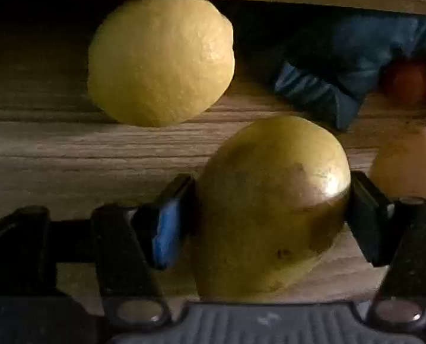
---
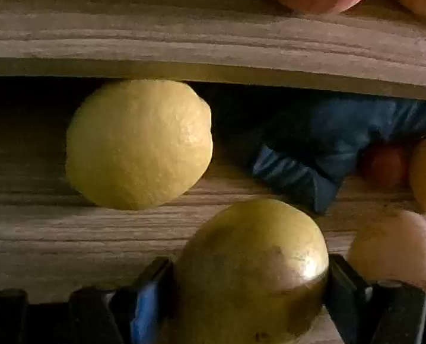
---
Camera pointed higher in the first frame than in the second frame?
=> no
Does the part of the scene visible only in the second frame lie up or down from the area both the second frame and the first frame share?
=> up
